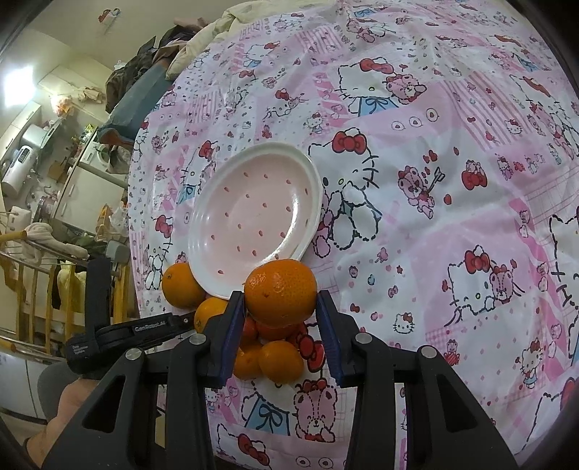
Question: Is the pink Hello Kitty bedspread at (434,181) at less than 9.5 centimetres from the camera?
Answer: nope

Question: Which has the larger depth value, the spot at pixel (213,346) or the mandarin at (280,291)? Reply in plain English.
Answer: Of the two, the spot at pixel (213,346) and the mandarin at (280,291), the farther is the mandarin at (280,291).

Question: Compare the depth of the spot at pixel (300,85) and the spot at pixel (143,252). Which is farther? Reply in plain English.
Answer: Given the spot at pixel (300,85) and the spot at pixel (143,252), the farther one from the lens is the spot at pixel (143,252).

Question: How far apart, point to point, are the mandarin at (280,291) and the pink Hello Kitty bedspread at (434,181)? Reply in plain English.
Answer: The distance separating the mandarin at (280,291) and the pink Hello Kitty bedspread at (434,181) is roughly 17.7 centimetres.

